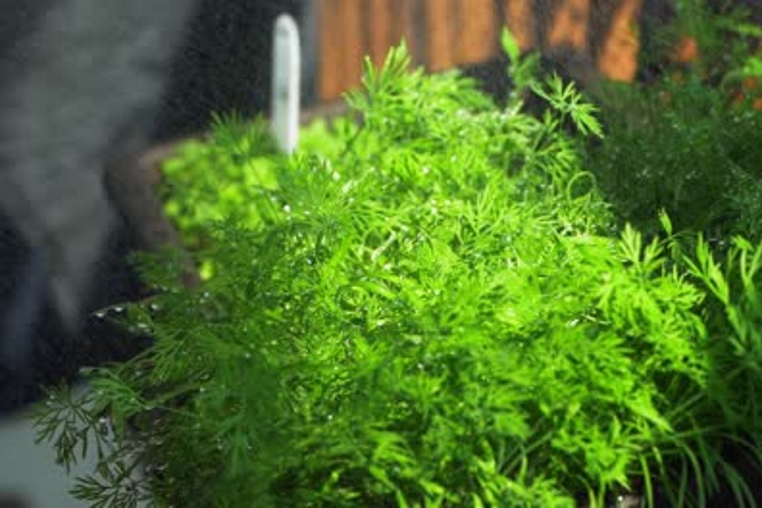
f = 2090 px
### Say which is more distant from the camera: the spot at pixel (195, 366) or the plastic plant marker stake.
The plastic plant marker stake

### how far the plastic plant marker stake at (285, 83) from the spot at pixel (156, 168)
9.8 cm

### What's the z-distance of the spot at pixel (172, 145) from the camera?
115.6 cm

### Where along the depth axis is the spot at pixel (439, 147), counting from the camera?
106.1 cm

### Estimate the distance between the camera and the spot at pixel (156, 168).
115.7 cm

